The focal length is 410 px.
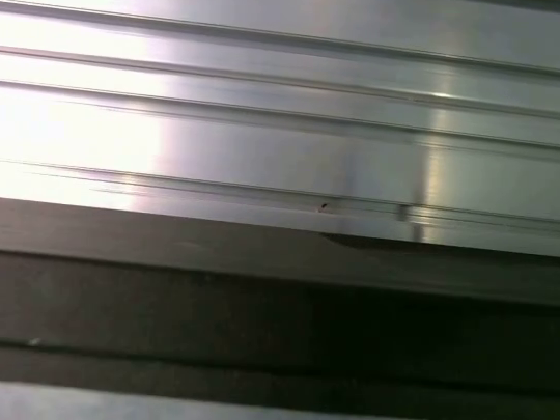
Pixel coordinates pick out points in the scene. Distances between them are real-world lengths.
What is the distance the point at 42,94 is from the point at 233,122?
3.84 inches

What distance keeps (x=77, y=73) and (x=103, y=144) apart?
0.122 feet

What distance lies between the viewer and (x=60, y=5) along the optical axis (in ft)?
0.66

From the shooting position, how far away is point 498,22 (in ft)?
0.65

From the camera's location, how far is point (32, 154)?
0.21 m

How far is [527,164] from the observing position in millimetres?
213

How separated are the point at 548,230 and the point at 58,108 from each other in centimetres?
27.1

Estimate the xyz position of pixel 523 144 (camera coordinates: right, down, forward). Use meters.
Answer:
(0.130, -0.035, 0.213)

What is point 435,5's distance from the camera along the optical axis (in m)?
0.20

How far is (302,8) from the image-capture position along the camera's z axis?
0.20 m

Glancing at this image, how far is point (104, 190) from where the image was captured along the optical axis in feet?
0.74

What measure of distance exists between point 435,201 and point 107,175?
17.4 centimetres

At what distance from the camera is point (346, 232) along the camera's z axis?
0.23 meters

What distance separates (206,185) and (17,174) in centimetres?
9.9

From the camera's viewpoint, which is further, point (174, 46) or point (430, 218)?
point (430, 218)

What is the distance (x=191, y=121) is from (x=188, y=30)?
4.4 cm

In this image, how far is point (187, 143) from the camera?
0.701ft

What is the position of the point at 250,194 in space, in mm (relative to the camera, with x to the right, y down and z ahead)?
(-16, -8, 222)

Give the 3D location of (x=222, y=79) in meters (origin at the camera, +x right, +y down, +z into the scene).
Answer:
(-0.029, -0.066, 0.209)
